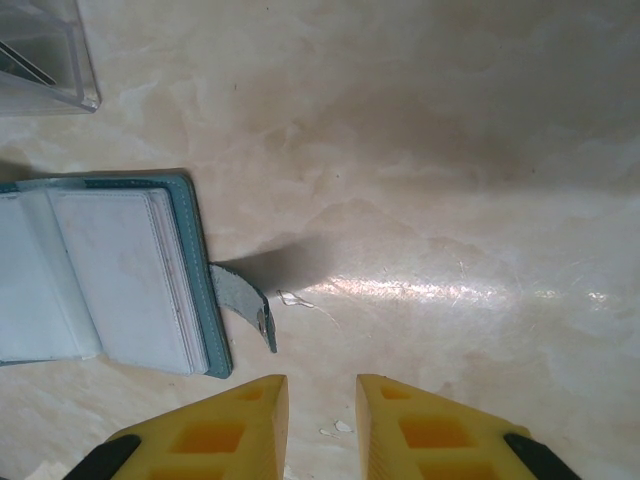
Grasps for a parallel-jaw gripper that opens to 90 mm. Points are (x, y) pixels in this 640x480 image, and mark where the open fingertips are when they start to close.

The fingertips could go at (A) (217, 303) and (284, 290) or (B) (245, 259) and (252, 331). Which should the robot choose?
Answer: B

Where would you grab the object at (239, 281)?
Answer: [[246, 252], [257, 338]]

